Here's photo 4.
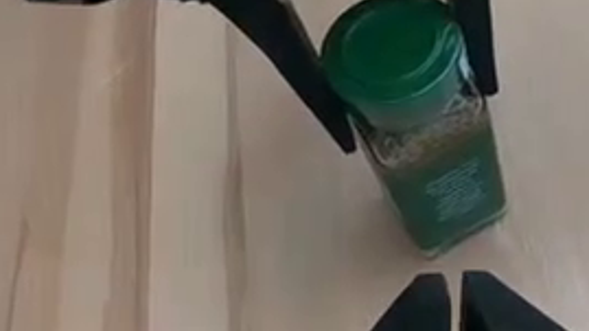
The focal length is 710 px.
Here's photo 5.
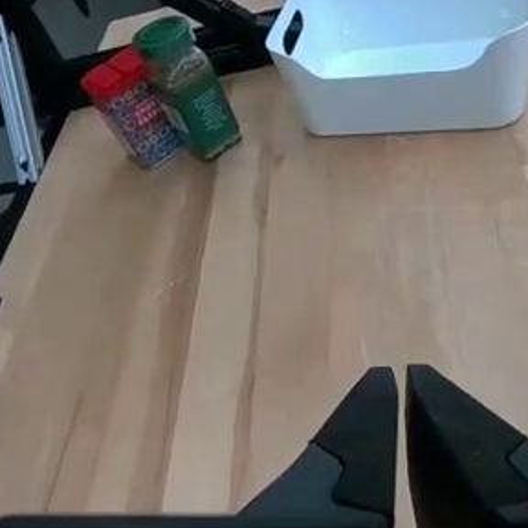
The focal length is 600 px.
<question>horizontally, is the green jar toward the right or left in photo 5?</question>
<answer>left</answer>
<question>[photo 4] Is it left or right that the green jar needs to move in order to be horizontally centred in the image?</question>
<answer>left</answer>
